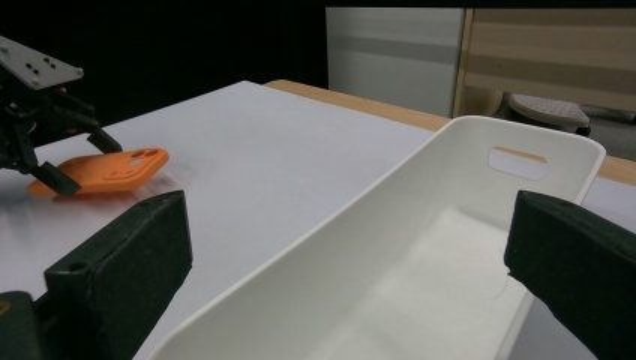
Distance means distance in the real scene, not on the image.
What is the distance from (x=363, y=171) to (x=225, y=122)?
28.5cm

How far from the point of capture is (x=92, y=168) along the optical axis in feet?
1.234

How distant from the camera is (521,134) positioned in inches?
9.42

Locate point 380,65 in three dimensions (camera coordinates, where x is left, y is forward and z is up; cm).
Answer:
(-31.8, 165.1, 57.9)

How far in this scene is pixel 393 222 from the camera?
23.1cm

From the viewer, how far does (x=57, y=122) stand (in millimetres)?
375

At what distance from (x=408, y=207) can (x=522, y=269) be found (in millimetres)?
158

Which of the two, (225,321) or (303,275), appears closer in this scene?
(225,321)

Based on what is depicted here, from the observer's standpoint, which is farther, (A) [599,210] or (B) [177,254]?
(A) [599,210]

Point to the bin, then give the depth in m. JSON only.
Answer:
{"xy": [419, 248], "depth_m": 0.270}

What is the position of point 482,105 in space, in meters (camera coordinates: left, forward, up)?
(-0.870, 1.713, 0.389)

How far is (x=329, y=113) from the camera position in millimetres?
541

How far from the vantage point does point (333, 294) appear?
20.0 cm

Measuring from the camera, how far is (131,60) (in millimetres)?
996

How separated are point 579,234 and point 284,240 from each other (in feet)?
0.815

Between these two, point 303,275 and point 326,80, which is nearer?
point 303,275

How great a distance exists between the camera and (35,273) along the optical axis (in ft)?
0.949

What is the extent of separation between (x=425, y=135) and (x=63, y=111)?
0.450 meters
